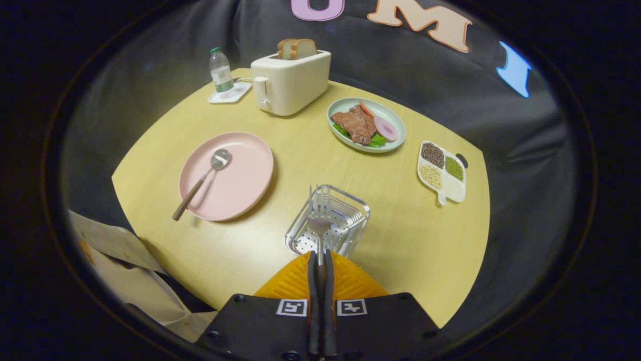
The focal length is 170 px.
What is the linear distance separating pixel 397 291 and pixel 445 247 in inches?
5.87

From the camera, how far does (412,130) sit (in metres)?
0.424

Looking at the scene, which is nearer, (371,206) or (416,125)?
(371,206)

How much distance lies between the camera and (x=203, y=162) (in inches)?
12.83

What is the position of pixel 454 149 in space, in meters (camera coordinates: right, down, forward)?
(0.403, -0.111, 0.403)

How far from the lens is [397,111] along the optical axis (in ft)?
1.534

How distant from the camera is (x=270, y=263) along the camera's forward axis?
0.834 ft

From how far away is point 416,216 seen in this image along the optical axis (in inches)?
12.02

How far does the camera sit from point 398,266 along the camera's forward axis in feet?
0.855

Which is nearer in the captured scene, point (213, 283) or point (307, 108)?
point (213, 283)

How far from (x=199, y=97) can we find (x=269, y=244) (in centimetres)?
67.4

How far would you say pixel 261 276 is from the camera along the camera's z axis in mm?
241

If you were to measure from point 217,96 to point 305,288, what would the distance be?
0.673 m

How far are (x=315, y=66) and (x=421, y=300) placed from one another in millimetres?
646

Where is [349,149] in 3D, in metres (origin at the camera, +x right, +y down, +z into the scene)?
(0.064, -0.079, 0.375)

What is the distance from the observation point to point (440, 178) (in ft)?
1.084

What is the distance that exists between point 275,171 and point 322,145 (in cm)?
12.3

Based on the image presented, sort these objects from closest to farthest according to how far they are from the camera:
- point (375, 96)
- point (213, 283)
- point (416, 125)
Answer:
1. point (213, 283)
2. point (416, 125)
3. point (375, 96)

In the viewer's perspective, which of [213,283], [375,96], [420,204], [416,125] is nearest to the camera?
[213,283]

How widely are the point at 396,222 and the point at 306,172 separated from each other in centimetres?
20.8

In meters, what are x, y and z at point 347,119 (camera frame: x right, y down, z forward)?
(0.062, -0.163, 0.376)

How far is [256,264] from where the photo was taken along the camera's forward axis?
25.1cm

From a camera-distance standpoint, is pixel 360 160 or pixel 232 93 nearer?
pixel 360 160
